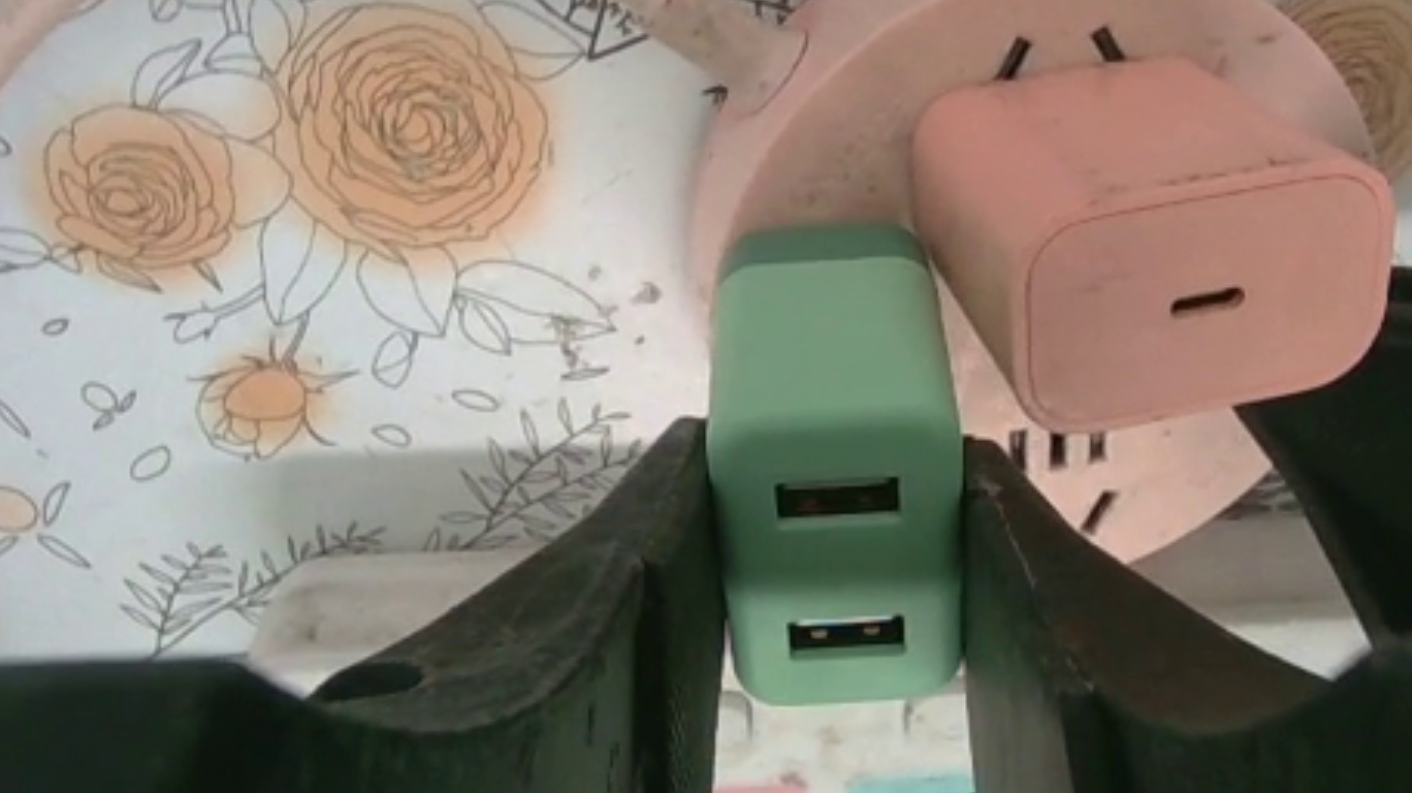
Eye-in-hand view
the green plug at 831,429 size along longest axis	58 mm.
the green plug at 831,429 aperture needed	26 mm.
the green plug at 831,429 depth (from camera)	122 mm.
